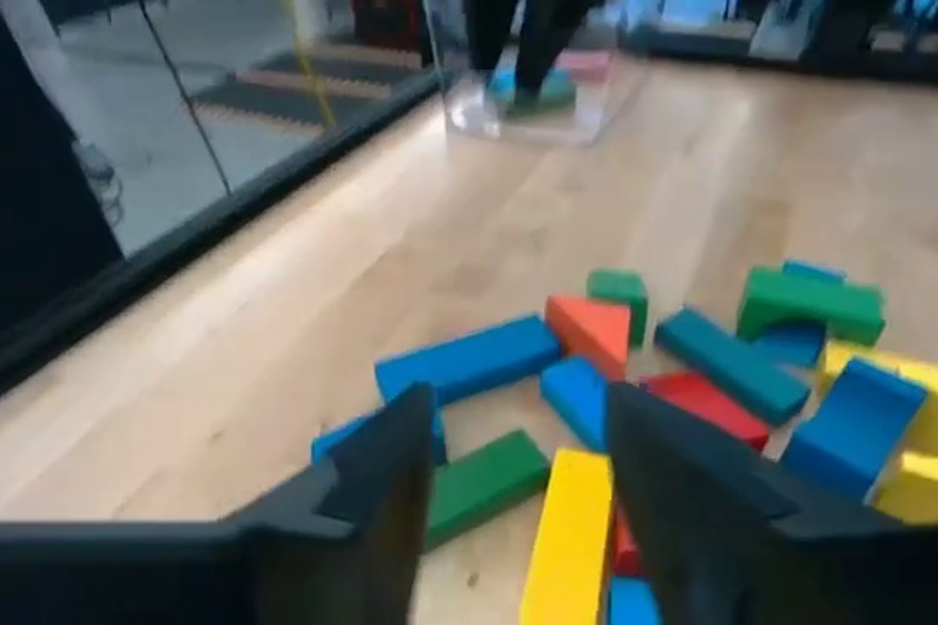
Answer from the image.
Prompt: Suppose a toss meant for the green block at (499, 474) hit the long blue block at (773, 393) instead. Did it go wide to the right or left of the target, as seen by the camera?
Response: right

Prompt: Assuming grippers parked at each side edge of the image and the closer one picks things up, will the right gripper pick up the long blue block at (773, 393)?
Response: yes

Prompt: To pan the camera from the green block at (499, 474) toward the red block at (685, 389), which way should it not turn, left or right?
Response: left

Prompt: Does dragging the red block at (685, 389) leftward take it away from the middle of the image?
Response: no

